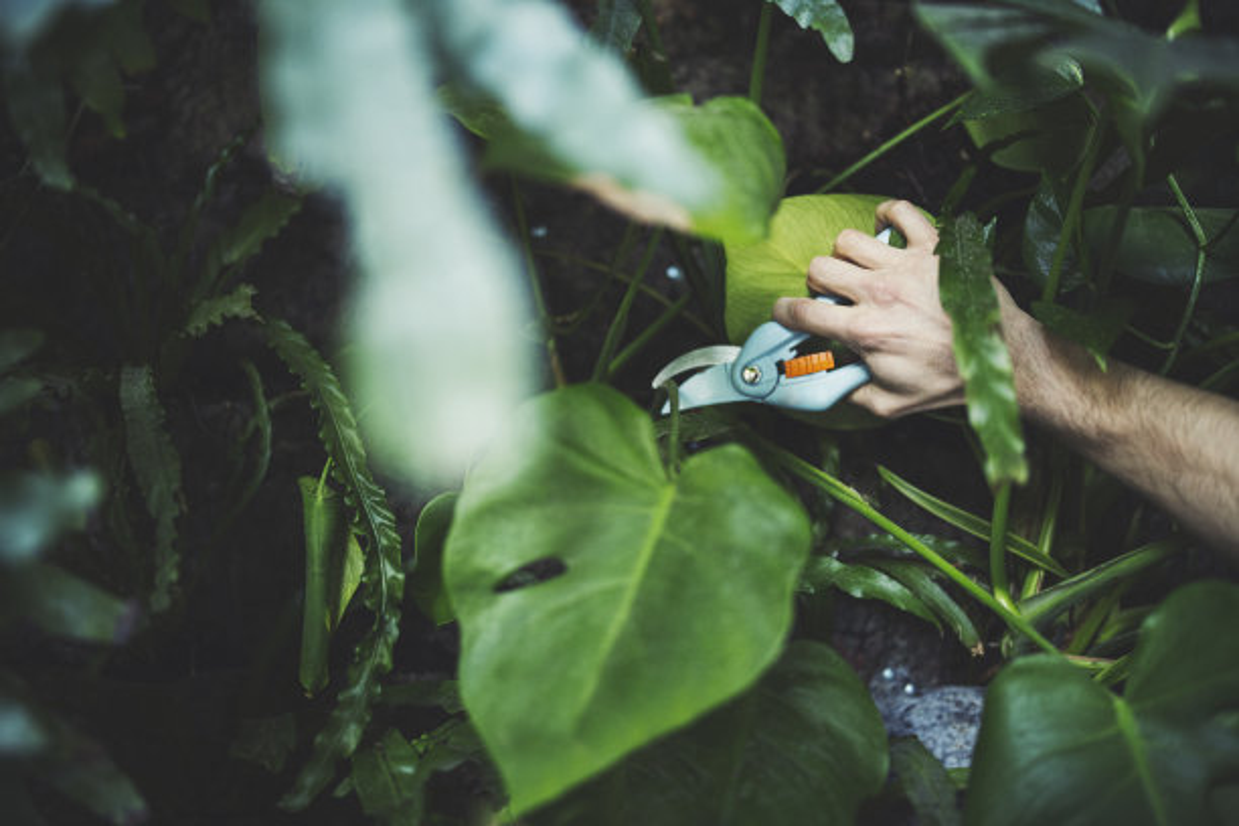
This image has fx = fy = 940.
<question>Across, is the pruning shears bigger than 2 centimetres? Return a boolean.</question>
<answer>True</answer>
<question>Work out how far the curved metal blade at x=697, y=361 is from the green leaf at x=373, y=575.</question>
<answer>23.3 centimetres.</answer>
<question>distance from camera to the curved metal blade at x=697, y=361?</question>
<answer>58.0 centimetres.</answer>
